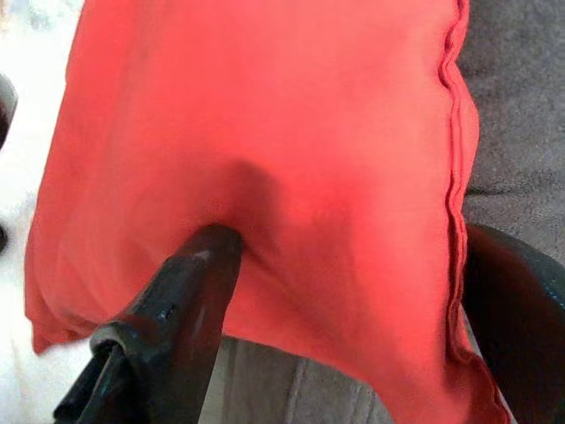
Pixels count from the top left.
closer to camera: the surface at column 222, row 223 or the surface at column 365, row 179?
The surface at column 365, row 179.
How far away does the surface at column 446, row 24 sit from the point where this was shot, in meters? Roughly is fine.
Approx. 0.08 meters.
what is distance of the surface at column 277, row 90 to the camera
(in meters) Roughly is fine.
Approx. 0.08 meters.
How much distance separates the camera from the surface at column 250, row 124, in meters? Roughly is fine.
Approx. 0.09 meters.
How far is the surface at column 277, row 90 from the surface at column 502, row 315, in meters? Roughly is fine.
Approx. 0.07 meters.
